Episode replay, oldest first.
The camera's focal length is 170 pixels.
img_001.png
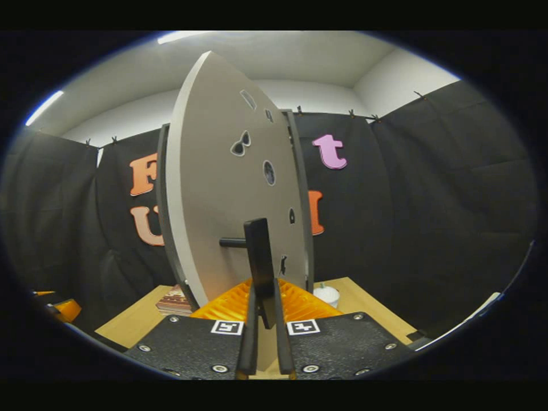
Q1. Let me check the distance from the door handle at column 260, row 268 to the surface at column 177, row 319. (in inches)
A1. Approx. 2.8 inches

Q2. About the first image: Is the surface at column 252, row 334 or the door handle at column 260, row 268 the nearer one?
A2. The surface at column 252, row 334

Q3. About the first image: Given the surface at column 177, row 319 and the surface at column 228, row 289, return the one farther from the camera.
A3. The surface at column 228, row 289

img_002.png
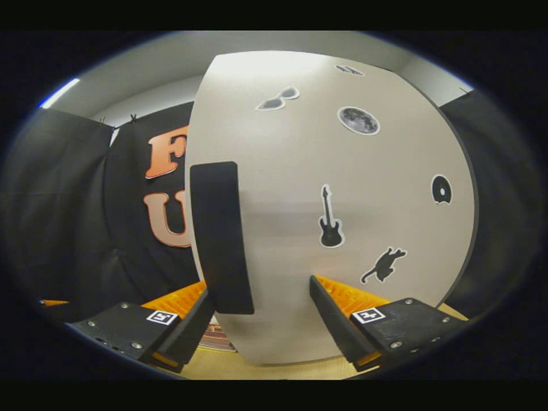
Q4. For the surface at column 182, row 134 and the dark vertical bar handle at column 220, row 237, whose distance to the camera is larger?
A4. The surface at column 182, row 134

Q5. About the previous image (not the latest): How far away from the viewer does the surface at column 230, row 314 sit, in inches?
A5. Approx. 3.0 inches

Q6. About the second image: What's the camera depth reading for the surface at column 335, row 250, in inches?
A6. Approx. 5.8 inches

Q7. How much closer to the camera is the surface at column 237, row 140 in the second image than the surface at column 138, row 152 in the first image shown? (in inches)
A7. 14.7 inches

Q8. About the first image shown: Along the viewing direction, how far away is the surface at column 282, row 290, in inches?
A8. Approx. 4.4 inches

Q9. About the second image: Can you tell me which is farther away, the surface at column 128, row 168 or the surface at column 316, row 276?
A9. The surface at column 128, row 168

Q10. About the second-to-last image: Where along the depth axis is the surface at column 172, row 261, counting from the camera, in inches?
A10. Approx. 7.8 inches

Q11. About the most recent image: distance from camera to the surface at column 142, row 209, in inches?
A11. Approx. 20.3 inches

